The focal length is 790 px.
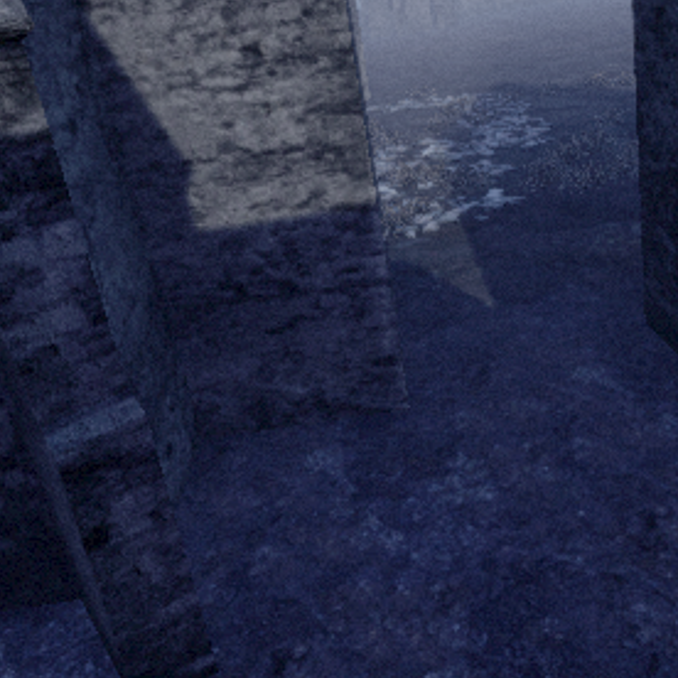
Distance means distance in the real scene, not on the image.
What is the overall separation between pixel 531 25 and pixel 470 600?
5909 centimetres

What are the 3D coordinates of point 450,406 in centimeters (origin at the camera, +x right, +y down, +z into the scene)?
(134, 75, 923)

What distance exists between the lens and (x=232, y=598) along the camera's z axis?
7057 millimetres

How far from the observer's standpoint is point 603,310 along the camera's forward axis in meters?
10.8

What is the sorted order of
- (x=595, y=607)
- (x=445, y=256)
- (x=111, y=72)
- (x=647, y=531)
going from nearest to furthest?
(x=595, y=607) < (x=647, y=531) < (x=111, y=72) < (x=445, y=256)

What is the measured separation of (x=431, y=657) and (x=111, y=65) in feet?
20.0

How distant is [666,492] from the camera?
717cm

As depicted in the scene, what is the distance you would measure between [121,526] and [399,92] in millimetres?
32038

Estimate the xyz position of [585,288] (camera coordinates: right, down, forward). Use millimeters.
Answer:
(3740, -791, 11561)

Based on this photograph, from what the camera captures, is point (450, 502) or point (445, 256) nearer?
point (450, 502)

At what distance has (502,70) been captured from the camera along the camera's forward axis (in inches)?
1426

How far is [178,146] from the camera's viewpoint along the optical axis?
8.07m

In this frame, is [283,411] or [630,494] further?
[283,411]

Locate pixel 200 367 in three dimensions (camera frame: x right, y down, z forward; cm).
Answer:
(-155, 28, 918)

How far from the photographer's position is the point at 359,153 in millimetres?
8061

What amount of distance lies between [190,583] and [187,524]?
2195 mm

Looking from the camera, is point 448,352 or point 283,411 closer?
point 283,411

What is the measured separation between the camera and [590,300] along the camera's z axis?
11.1 metres

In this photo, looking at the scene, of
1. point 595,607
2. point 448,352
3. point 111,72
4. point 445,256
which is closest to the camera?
point 595,607

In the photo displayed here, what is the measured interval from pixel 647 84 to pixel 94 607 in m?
7.66

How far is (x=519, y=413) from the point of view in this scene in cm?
881

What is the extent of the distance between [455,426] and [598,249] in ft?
18.7

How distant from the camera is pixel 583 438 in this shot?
26.8ft
